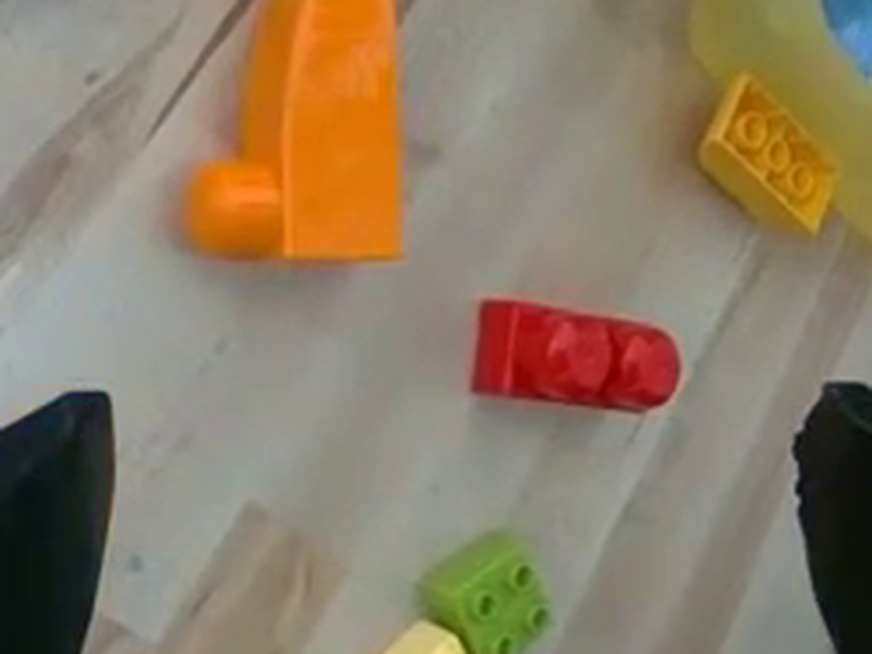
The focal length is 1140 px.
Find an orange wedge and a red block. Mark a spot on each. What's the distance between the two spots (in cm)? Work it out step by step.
Orange wedge: at (334, 103), depth: about 31.9 cm
Red block: at (576, 354), depth: about 35.7 cm
Gap across the image: about 10.6 cm
Depth gap = 35.7 - 31.9 = 3.8 cm
Straight-line distance = sqrt(gap across the image^2 + depth gap^2) = sqrt(10.6^2 + 3.8^2) = 11.3 cm
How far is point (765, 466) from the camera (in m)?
0.454
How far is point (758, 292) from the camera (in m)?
0.454
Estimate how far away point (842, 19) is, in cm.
45.3
